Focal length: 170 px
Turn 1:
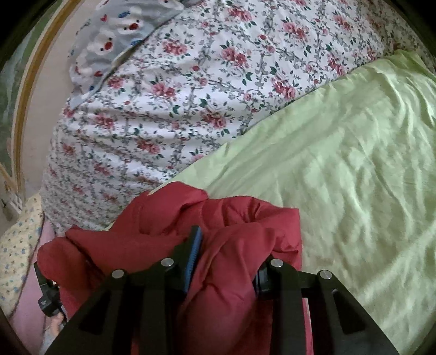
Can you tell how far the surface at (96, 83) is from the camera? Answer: 240 mm
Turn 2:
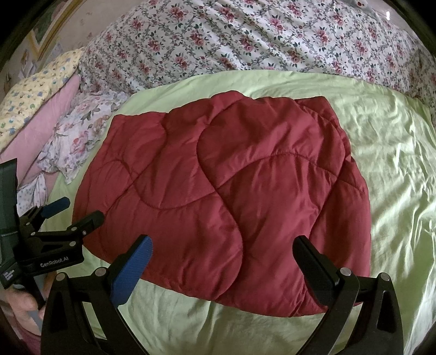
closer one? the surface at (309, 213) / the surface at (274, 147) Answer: The surface at (309, 213)
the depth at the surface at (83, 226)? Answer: 125 mm
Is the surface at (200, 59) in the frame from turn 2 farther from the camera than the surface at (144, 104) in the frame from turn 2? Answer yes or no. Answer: No
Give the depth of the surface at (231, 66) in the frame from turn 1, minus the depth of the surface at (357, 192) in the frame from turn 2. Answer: 112 mm
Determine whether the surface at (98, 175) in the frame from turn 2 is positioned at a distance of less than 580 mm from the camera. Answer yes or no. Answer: Yes
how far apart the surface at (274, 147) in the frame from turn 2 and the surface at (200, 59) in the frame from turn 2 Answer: 446 mm
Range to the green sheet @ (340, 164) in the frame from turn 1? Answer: 172 mm
